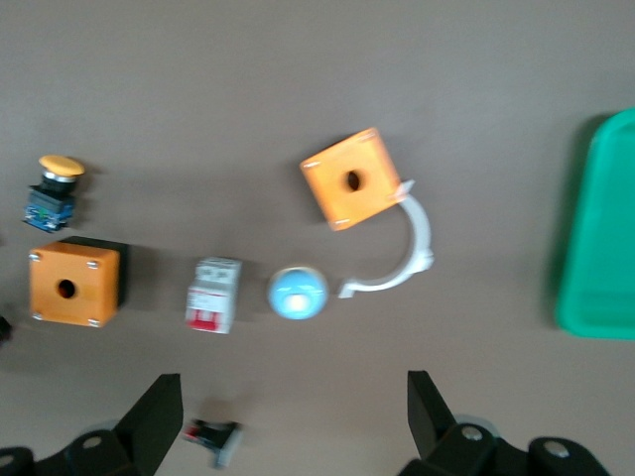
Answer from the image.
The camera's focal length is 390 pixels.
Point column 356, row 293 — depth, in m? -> 0.468 metres
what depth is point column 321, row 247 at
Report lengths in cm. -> 45.4 centimetres
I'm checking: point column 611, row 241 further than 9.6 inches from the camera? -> yep
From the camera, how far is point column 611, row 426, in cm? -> 52.2 centimetres
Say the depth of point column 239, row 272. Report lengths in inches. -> 18.1 inches
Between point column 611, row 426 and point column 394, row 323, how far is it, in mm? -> 345 millimetres
